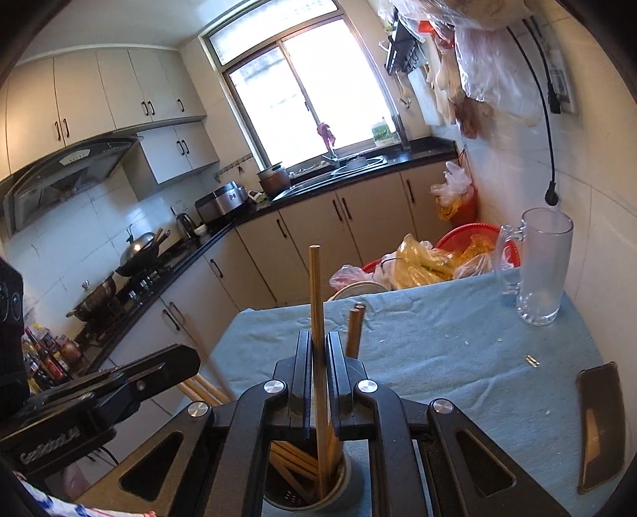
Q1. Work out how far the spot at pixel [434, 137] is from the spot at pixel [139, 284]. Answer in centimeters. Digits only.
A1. 194.5

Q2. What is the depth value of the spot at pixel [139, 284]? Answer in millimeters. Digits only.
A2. 1011

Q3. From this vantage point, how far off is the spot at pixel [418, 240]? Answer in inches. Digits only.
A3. 51.8

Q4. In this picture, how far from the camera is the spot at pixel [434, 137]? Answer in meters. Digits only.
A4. 1.281

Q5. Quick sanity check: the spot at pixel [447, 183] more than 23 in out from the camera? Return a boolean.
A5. true

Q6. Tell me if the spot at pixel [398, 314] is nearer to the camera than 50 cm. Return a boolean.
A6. true

